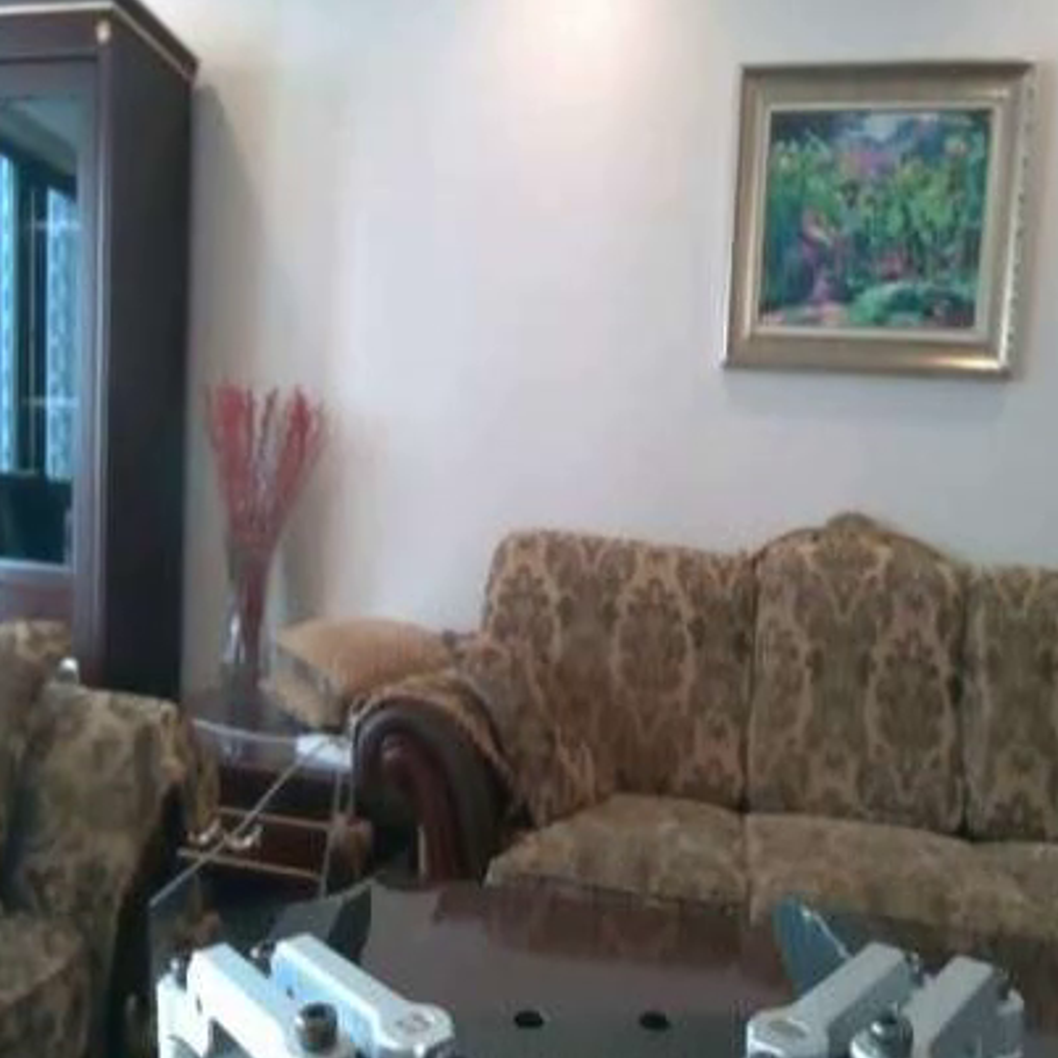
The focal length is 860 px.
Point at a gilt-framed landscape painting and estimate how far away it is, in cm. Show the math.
Pixel: (882, 172)
Edges: (739, 207), (1025, 221)
Size in pixels = sqrt((1025 - 739)**2 + (221 - 207)**2) = 286 px
Actual size ~ 78.6 cm
Distance from the camera = focal length * actual size / size in pixels = 860 * 78.6 / 286 = 236.3 cm
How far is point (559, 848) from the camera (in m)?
1.80
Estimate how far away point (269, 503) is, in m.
2.74
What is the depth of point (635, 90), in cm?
261.1
